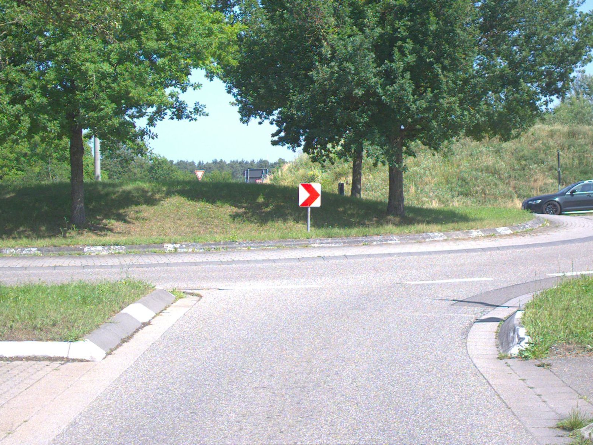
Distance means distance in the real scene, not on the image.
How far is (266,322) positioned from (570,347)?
157 inches

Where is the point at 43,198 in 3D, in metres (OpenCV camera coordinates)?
(-6.08, -0.57, 30.53)

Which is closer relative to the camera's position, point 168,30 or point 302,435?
point 302,435

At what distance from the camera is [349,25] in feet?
95.8

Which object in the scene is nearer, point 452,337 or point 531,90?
point 452,337

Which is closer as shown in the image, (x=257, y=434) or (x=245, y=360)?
(x=257, y=434)

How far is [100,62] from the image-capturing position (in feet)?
80.1

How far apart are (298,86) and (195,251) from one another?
619cm

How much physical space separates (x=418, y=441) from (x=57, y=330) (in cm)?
521

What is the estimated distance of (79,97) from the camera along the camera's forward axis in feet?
83.3

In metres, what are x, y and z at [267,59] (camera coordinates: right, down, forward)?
(-0.67, -3.78, 29.59)

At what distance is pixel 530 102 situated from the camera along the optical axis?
2919cm

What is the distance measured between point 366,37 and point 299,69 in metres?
2.51

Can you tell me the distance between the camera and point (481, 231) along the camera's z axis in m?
29.2

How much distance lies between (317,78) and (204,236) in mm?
6085

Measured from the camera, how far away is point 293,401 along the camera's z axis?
31.0 feet

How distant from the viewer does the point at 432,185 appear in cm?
6274

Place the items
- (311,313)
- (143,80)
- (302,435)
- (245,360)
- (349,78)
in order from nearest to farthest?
(302,435)
(245,360)
(311,313)
(143,80)
(349,78)

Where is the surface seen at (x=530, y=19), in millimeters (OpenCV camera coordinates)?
(5153, -4443, 27911)

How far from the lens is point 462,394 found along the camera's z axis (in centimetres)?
977

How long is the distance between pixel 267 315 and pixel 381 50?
1518 cm

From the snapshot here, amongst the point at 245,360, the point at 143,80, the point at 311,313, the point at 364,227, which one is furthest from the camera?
the point at 364,227

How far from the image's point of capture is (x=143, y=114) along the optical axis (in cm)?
2744
